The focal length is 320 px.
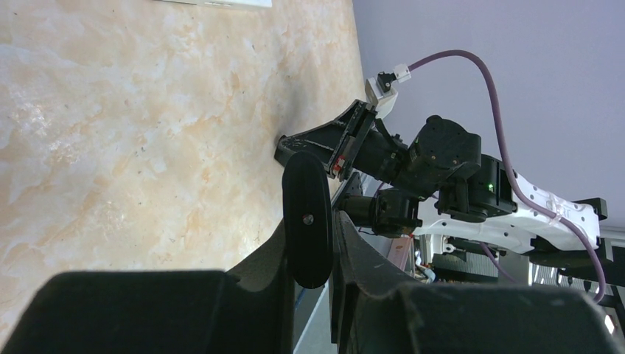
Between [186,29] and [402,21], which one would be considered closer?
[186,29]

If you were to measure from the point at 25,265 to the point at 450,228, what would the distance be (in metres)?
0.53

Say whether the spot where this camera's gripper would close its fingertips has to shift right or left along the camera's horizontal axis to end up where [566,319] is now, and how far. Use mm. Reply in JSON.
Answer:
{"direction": "right", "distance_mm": 24}

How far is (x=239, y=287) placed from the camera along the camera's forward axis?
3.8 centimetres

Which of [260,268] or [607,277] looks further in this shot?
[607,277]

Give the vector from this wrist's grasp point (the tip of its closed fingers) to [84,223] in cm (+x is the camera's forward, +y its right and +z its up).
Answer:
(7.8, -16.9, -1.4)

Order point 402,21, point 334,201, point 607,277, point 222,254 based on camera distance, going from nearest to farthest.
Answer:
point 222,254 → point 607,277 → point 334,201 → point 402,21

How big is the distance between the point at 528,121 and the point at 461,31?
0.25 metres

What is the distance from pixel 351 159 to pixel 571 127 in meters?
0.58

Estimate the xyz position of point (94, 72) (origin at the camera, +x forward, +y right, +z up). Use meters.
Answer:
(0.229, -0.162, 0.076)

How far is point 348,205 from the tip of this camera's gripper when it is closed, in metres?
0.48

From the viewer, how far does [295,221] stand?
97 mm

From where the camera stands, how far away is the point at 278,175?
17.67 inches

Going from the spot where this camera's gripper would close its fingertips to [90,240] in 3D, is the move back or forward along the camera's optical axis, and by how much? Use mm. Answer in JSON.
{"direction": "forward", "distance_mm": 82}

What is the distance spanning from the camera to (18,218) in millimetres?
195

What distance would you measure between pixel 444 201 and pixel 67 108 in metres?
0.38

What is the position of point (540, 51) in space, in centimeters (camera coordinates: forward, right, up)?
(62.6, 44.3, 24.9)

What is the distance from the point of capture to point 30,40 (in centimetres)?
19.5

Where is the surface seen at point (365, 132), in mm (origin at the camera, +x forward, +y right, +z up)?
(395, 60, 55)

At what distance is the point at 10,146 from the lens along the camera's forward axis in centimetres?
19.0

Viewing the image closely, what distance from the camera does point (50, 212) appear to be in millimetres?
208

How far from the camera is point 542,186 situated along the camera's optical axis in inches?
30.29

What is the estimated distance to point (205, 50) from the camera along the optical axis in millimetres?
319

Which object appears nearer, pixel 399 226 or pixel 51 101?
pixel 51 101

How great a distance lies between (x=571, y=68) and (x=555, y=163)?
0.22 meters

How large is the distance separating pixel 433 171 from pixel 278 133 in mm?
212

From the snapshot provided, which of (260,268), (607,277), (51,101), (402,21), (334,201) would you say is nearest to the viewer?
(260,268)
